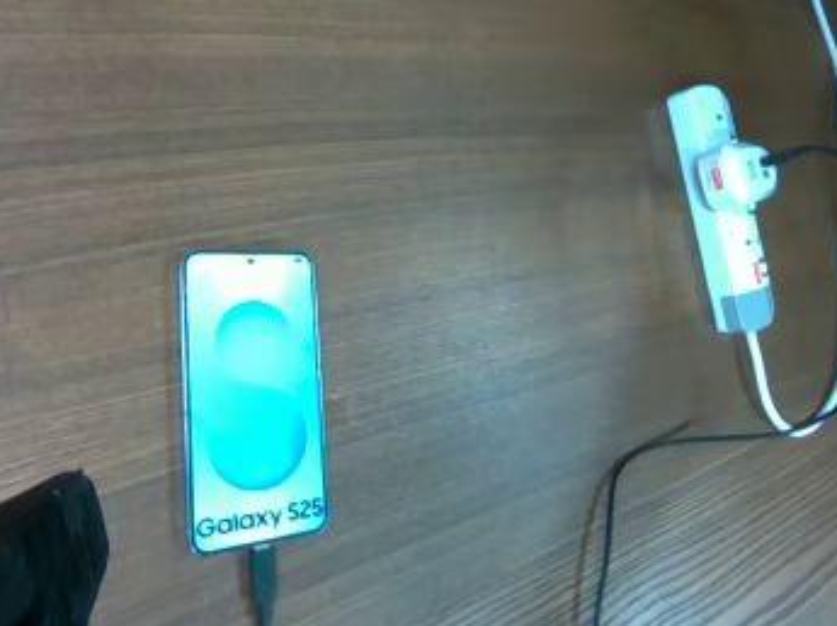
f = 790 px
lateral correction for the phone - left
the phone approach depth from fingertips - 23.7 cm
